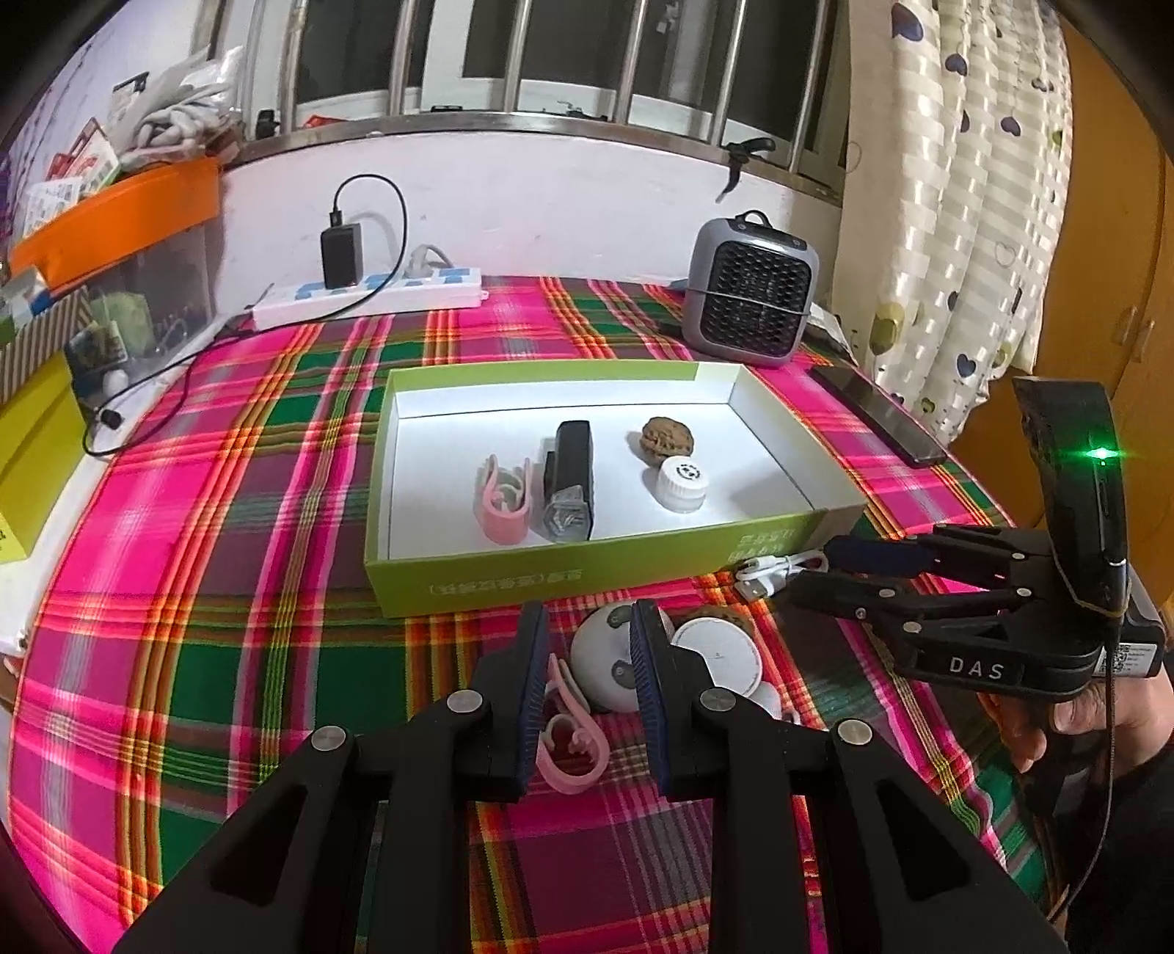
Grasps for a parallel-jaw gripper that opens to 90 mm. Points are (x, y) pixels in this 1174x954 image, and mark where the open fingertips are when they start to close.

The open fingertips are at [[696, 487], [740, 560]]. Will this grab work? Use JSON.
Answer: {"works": false, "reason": "finger_hits_object"}

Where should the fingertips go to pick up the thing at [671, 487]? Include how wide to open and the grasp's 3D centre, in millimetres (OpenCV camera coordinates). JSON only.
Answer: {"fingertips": [[637, 481], [718, 510]], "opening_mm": 48, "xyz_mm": [49, -2, 241]}

